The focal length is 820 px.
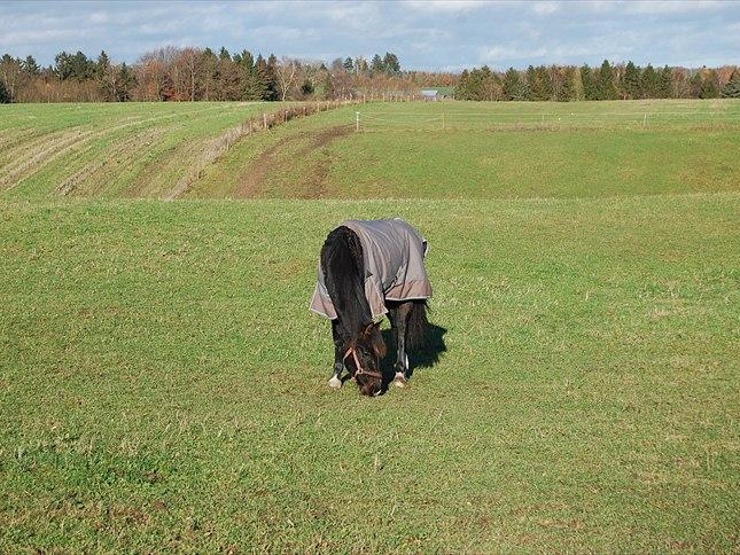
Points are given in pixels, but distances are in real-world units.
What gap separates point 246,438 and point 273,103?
71.7 meters

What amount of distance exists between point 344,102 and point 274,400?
225ft

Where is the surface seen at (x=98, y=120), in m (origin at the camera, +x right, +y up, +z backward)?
(-20.40, 11.75, -61.48)

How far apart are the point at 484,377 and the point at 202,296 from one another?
6143mm

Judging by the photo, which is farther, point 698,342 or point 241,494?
point 698,342

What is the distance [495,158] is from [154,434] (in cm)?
3543

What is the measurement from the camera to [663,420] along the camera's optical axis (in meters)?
9.19

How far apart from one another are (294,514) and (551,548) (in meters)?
1.92

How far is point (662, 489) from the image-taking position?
7.06 m

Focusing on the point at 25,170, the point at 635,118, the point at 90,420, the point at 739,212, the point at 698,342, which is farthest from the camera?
the point at 635,118

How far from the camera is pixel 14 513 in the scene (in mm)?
5966

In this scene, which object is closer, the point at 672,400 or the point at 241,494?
the point at 241,494

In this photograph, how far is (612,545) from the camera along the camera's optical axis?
5.90m

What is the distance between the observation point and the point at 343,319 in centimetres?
900

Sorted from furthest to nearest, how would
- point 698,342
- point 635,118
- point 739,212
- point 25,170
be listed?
point 635,118, point 25,170, point 739,212, point 698,342

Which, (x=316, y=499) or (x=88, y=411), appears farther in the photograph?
(x=88, y=411)

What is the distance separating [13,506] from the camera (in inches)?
240

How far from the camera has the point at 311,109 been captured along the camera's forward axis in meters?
64.1

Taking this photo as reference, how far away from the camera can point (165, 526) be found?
591cm

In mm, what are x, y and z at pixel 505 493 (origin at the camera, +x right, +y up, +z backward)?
(1125, -1797, -6802)

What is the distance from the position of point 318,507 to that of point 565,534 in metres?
1.89

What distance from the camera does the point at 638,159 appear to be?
40691mm

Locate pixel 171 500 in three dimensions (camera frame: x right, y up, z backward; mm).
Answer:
(-1546, -1738, -6382)
